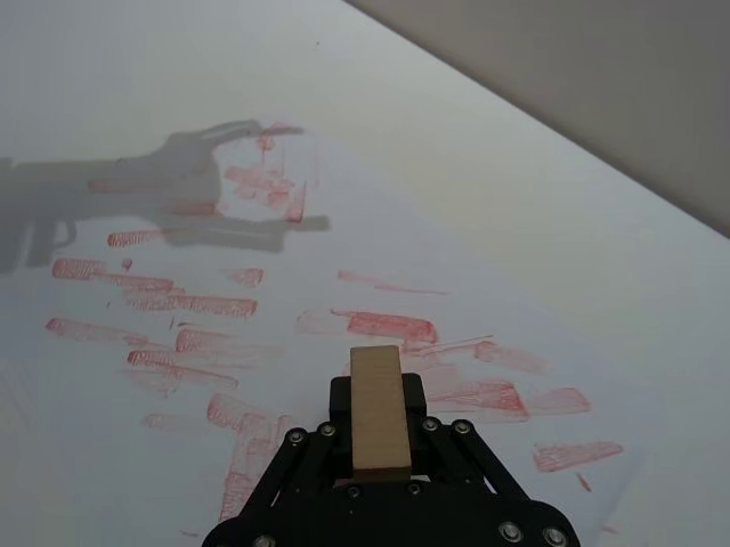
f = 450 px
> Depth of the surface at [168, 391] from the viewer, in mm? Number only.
182
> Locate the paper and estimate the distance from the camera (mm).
[285, 285], 218 millimeters
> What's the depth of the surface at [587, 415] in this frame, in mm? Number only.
203
